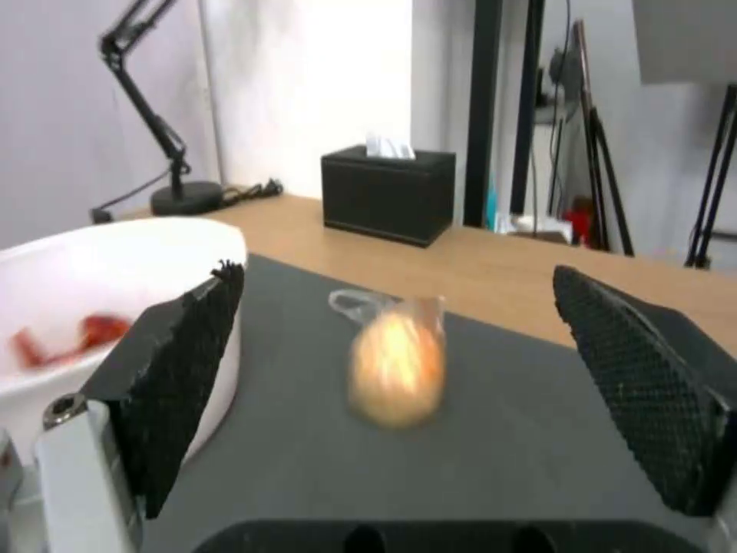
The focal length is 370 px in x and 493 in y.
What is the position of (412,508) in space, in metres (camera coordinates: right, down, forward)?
(0.028, 0.114, 0.244)

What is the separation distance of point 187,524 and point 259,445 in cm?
6.3

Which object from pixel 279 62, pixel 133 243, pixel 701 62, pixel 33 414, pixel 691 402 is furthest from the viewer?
pixel 701 62

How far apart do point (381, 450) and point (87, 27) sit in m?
1.13

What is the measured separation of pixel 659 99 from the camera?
211.4 cm

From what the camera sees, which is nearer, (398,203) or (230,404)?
(230,404)

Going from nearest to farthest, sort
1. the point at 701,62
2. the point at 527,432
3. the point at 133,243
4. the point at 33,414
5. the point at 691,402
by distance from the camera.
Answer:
the point at 691,402
the point at 33,414
the point at 527,432
the point at 133,243
the point at 701,62

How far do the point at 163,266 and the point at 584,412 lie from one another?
395mm

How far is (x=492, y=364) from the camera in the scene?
1.154ft

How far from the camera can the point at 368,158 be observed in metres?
0.59

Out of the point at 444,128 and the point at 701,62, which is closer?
the point at 444,128

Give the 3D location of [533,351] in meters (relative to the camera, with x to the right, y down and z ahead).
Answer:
(0.160, 0.055, 0.363)

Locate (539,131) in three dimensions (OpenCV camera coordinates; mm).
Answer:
(708, -451, 1552)

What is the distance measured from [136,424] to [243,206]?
736 millimetres

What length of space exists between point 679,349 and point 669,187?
2757 mm

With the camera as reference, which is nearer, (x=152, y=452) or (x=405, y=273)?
(x=152, y=452)

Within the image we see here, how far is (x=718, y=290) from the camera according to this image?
44.0 cm

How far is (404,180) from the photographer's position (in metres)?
0.56

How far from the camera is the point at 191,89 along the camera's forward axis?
86.4 centimetres

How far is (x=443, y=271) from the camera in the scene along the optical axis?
508 millimetres

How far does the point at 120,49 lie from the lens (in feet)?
2.32

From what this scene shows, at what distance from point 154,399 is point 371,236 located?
0.55 m

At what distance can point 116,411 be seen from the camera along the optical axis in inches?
2.73
